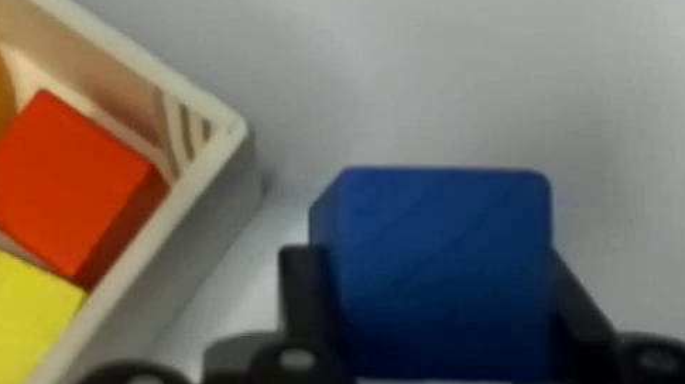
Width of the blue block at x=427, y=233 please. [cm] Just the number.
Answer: 3.0
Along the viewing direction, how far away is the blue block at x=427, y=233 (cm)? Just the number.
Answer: 14.5
